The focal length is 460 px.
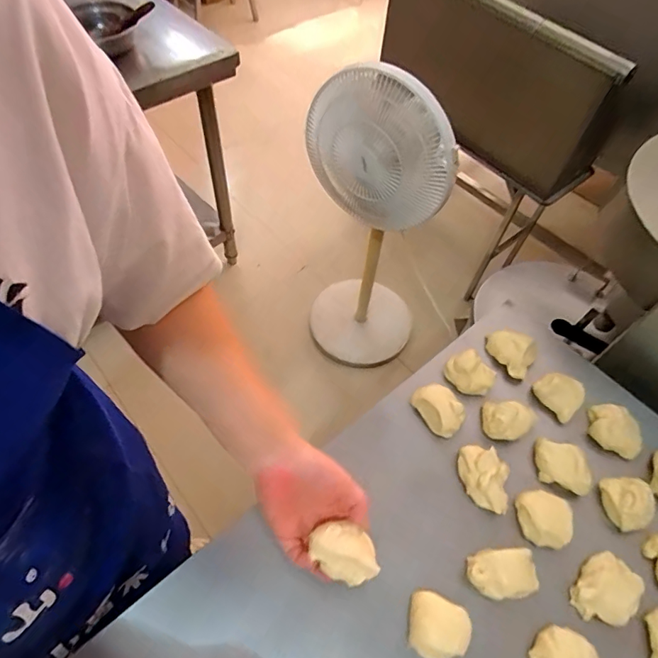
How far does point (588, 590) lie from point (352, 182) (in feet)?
2.658

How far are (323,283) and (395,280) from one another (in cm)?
28.5

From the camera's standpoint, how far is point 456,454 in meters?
0.592

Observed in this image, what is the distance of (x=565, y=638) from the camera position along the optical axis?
0.462 metres

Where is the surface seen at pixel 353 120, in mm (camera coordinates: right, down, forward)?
(49, -414, 905)

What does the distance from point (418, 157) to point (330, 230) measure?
114.6 centimetres

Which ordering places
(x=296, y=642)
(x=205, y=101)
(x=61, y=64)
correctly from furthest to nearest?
(x=205, y=101) > (x=296, y=642) > (x=61, y=64)

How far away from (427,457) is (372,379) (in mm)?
955

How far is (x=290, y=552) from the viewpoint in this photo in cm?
44.7

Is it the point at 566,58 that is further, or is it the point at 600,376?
the point at 566,58

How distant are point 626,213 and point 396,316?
3.349 ft

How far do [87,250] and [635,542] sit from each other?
64.7cm

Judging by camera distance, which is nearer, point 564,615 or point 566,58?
point 564,615

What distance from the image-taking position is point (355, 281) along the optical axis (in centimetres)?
168.4

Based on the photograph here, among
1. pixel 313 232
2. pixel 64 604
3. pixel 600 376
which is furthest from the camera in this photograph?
pixel 313 232

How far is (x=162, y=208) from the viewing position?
0.323 m

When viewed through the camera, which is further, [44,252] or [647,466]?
[647,466]

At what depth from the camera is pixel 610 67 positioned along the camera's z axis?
1044mm

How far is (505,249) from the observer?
1617mm

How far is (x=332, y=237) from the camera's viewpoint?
78.57 inches

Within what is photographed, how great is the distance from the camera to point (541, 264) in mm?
1187

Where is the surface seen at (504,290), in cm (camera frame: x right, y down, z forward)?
(45.2, -9.9, 117.5)

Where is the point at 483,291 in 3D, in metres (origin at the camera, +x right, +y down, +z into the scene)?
(0.406, -0.098, 1.202)
